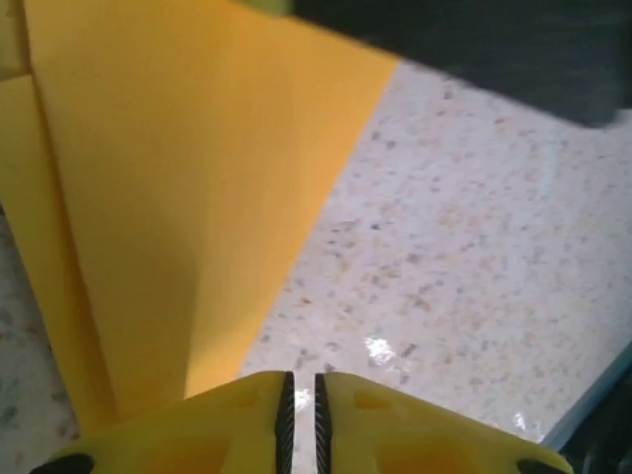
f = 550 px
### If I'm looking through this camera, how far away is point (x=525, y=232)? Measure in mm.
200 mm from the camera.

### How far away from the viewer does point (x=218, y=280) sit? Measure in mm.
Its depth is about 106 mm.

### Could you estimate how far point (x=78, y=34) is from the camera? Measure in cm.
Roughly 7.5 cm.

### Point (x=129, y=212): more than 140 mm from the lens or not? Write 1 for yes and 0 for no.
0

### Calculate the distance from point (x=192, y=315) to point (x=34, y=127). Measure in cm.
Roughly 4.4 cm in a straight line.

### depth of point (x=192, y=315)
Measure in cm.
Depth: 10.3 cm.

